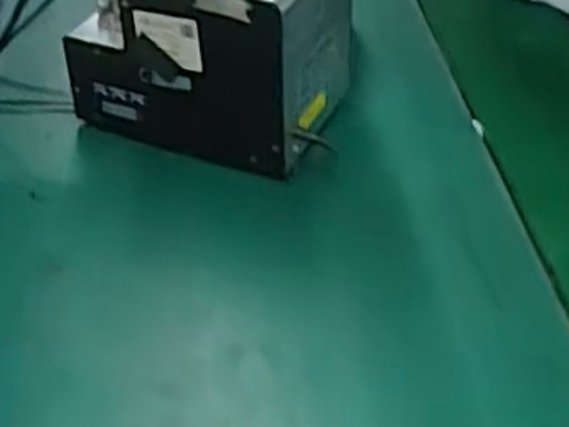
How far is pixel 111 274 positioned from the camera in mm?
642

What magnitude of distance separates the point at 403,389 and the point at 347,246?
0.134 m

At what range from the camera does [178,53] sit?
0.667 metres

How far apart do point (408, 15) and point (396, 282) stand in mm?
358

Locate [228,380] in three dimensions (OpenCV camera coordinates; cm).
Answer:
(-3.3, 9.8, 57.4)

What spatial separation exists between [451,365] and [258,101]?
0.219m

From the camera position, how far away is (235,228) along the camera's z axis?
0.682 m

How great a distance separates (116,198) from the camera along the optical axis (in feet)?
2.305

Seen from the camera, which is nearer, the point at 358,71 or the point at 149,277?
the point at 149,277

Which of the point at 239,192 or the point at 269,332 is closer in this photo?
the point at 269,332

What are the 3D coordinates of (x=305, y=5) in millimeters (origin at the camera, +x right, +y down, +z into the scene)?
(15, -143, 662)

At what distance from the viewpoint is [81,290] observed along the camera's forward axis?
0.629 m

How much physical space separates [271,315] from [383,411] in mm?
100

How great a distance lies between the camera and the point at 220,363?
58.3 cm

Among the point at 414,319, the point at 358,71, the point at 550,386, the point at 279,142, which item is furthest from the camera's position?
the point at 358,71

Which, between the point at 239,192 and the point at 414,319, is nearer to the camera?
the point at 414,319

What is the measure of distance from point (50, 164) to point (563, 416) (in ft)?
1.358

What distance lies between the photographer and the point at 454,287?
0.641 m

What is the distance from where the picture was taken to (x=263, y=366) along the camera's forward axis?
1.913 ft

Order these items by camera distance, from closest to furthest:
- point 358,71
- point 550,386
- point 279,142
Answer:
point 550,386, point 279,142, point 358,71

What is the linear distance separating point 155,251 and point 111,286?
0.144 ft

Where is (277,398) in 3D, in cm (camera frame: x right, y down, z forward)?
(-0.4, 10.6, 56.3)

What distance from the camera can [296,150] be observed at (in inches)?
27.68
